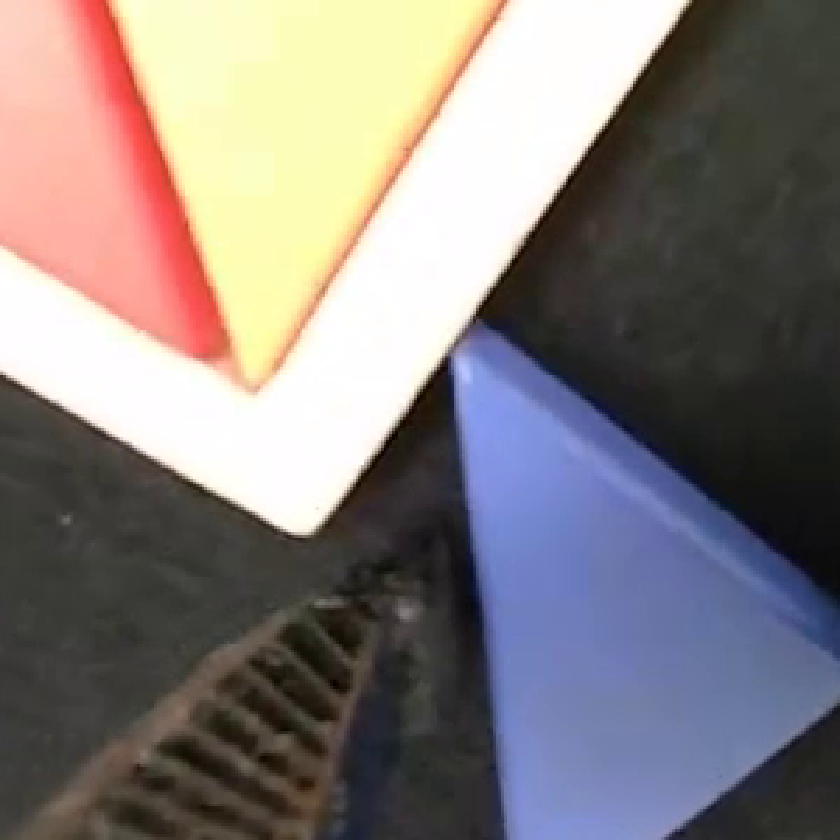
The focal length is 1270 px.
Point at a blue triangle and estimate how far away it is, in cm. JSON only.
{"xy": [665, 651], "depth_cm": 11.4}
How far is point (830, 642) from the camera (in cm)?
11.3
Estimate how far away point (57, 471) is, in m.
0.115
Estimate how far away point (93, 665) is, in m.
0.125
